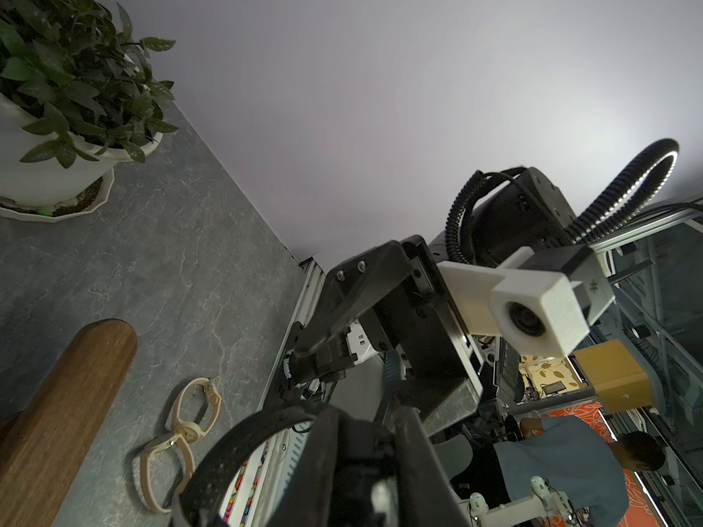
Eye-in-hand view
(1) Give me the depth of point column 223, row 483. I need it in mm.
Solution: Around 85 millimetres.
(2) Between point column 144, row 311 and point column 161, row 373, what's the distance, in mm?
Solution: Around 79 millimetres.
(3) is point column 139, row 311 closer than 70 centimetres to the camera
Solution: Yes.
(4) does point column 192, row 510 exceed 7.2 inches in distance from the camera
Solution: No.
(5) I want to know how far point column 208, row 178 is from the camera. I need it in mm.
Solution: Around 602 millimetres.
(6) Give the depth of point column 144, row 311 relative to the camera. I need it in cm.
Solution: Around 40.1 centimetres.
